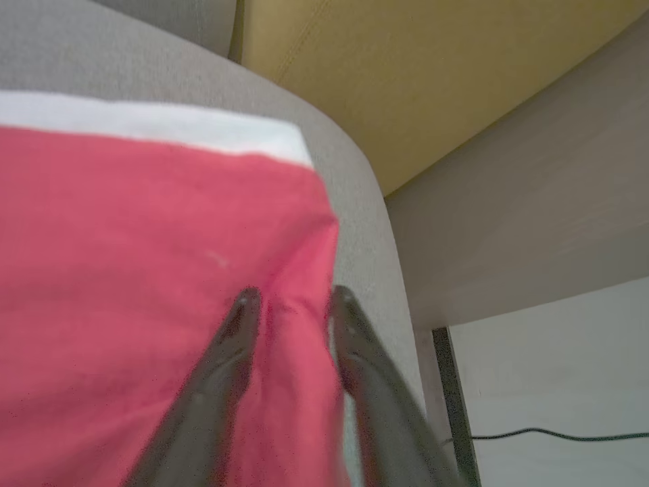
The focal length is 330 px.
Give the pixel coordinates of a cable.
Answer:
[566,436]

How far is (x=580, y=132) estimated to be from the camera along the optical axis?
0.409 metres

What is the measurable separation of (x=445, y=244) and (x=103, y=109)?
0.470 meters

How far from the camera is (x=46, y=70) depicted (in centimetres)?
15.8

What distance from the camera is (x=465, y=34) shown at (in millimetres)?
338

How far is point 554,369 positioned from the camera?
0.595m

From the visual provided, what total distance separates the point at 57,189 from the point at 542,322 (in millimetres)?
727

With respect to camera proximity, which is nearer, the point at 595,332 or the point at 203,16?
the point at 203,16

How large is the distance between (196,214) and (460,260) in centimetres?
42.8

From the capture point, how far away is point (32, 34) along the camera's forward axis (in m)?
0.163

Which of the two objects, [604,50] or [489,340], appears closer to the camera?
[604,50]

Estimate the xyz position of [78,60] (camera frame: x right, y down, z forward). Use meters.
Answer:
(-0.134, -0.100, 0.173)

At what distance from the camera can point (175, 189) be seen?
169 millimetres

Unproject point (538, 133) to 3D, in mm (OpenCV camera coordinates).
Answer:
(261, -134, 442)

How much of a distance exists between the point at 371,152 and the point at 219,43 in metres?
0.226

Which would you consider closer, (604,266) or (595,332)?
(604,266)

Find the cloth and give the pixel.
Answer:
(60, 270)

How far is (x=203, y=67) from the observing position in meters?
0.243

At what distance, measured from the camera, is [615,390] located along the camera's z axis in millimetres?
525
